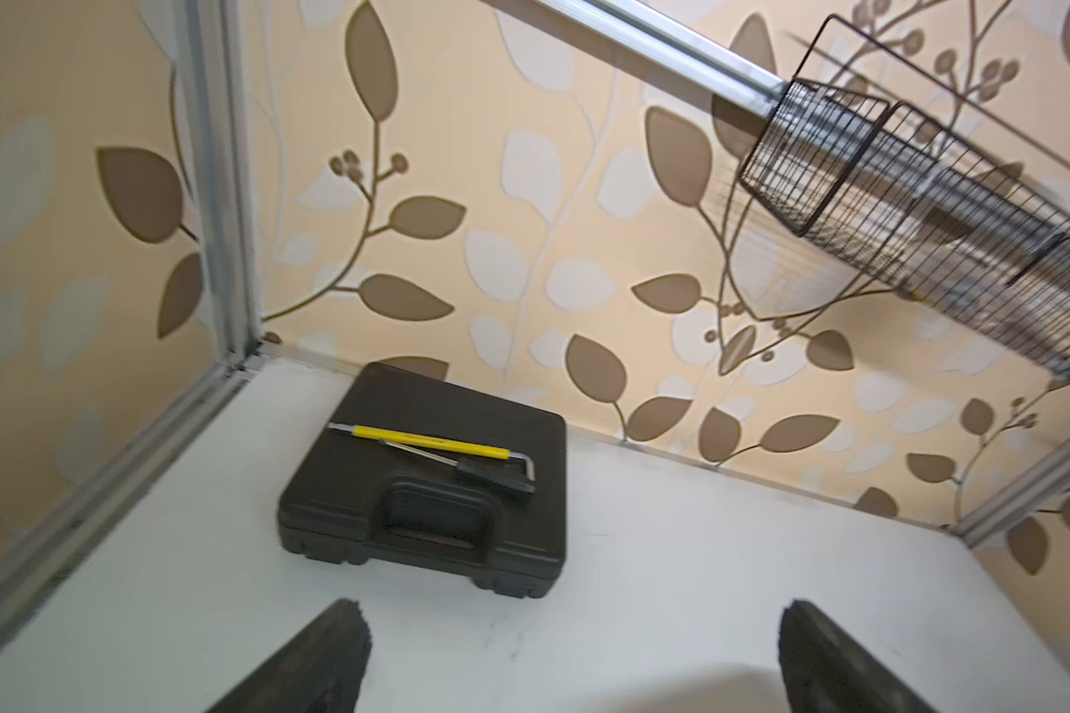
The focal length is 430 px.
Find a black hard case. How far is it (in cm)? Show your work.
Position in the image: (427, 489)
Opposite edges: (307, 453), (566, 502)
Size in the image = √((566 − 307)² + (502 − 453)²) = 264 px
Actual size ≈ 22.5 cm
Depth = focal length × actual size / size in the image = 430 × 22.5 / 264 = 36.6 cm
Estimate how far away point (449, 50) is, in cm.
38.0
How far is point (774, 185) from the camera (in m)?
0.43
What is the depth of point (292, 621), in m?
0.32
